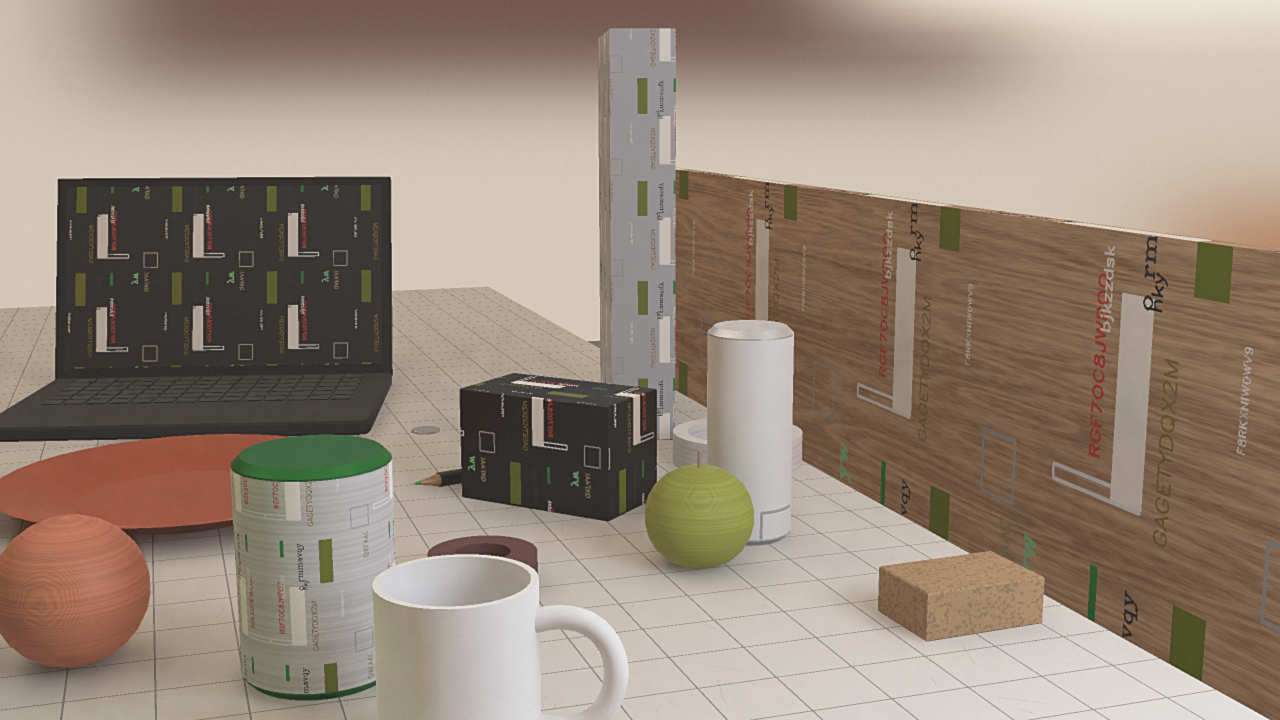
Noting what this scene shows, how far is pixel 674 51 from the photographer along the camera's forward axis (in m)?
1.104

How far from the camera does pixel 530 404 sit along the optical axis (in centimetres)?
95.3

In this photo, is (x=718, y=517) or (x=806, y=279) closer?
(x=718, y=517)

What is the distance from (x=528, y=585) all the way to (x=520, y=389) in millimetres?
409

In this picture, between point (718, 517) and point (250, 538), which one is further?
point (718, 517)

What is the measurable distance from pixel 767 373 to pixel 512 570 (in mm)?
303

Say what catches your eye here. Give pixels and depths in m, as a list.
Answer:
- box (638, 212): 1.125 m
- laptop (217, 309): 1.373 m

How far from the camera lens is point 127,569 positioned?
0.688 metres

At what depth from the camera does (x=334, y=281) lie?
1.384m

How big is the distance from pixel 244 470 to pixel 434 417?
59.3 centimetres

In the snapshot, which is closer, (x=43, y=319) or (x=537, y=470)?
(x=537, y=470)

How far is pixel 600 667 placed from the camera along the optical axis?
2.295ft

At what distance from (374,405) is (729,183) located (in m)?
0.758

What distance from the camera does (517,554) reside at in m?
0.811

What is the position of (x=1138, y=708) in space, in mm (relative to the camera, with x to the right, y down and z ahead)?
(226, 158, 652)

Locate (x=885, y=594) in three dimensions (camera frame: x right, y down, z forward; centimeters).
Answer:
(13.1, 12.5, 76.5)

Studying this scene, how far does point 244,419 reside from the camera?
46.56 inches

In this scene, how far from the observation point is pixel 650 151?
3.664 feet
